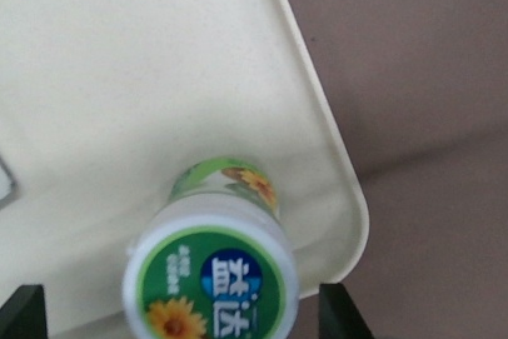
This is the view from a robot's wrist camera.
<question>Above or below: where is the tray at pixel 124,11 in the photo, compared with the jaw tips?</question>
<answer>In the photo, the tray at pixel 124,11 is above the jaw tips.</answer>
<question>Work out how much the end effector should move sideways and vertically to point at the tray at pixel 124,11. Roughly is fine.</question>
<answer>32 millimeters left and 95 millimeters up should do it.</answer>
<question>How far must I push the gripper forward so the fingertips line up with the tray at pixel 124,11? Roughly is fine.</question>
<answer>Approx. 76 millimeters.</answer>
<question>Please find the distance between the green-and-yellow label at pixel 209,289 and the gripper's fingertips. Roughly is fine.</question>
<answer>approx 12 millimeters</answer>
